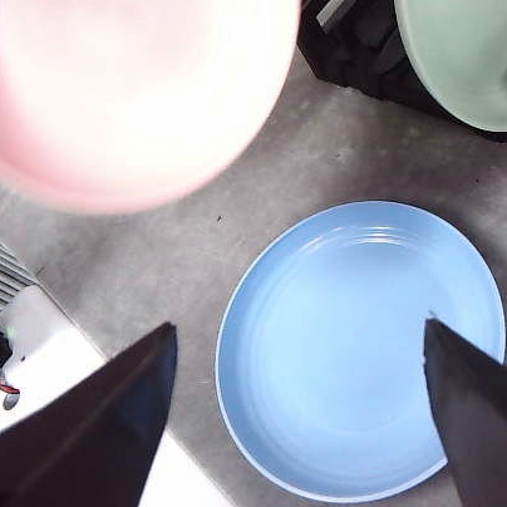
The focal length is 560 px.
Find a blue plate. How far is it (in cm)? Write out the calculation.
Position in the image: (357, 344)
Edge pixels: (279, 485), (431, 215)
Size in pixels = √((431 − 279)² + (485 − 215)²) = 310 px
Real size ≈ 19.5 cm
Depth = focal length × real size ÷ size in pixels = 560 × 19.5 ÷ 310 = 35.2 cm
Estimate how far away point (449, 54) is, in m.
0.365
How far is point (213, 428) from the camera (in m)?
0.405
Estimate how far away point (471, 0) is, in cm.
36.9
